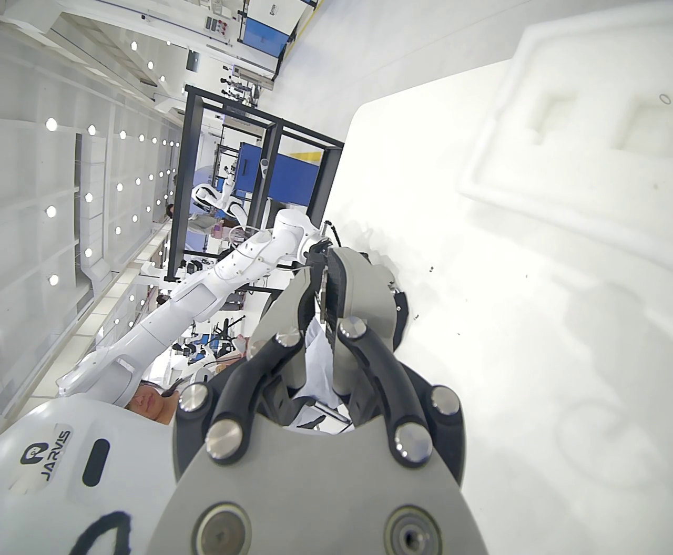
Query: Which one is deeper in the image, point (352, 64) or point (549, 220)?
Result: point (352, 64)
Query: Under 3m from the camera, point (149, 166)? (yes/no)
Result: no
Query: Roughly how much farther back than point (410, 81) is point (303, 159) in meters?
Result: 1.62m
